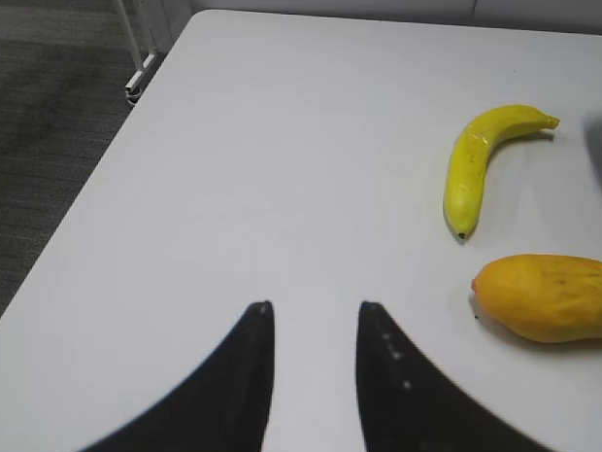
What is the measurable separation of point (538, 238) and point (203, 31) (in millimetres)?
442

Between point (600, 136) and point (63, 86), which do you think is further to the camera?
point (63, 86)

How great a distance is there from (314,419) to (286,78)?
34.9 cm

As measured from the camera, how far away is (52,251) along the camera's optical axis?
399 mm

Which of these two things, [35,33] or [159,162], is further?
[35,33]

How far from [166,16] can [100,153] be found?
976mm

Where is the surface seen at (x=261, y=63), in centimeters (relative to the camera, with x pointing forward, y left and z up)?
(53.1, 4.4, 18.2)

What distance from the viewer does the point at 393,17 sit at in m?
0.58

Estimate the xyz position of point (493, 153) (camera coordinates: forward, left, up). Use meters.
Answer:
(0.431, -0.174, 0.066)

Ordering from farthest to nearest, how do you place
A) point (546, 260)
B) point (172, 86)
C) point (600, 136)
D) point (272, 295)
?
point (172, 86)
point (600, 136)
point (272, 295)
point (546, 260)

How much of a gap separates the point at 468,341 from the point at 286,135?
0.806 feet

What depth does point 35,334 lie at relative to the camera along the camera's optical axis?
0.36 m

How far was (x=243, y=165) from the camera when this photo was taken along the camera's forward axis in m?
0.44

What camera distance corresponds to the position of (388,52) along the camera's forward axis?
0.53 m

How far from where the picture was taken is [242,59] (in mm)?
538

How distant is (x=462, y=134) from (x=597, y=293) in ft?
0.58

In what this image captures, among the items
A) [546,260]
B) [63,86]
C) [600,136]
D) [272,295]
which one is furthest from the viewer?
[63,86]

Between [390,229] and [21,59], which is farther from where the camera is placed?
[21,59]

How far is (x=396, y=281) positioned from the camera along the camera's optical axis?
1.176ft

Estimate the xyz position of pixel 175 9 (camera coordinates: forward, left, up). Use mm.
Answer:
(634, 168, 289)

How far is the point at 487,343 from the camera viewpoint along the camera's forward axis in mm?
328

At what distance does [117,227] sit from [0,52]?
195.1cm

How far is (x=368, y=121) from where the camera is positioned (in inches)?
18.26
